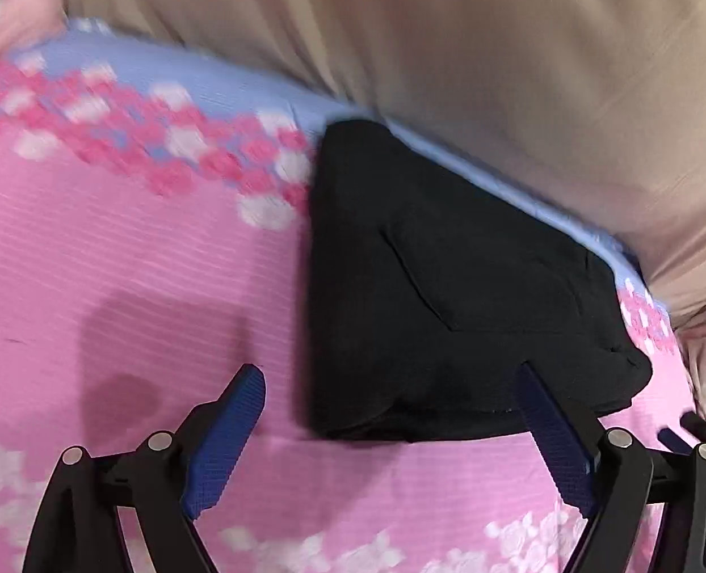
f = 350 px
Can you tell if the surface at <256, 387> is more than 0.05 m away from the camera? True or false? true
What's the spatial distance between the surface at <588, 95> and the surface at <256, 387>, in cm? 34.5
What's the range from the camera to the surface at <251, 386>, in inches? 4.2
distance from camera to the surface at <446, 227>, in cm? 21.0
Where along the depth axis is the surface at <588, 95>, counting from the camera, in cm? 23.3
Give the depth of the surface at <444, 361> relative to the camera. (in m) 0.147
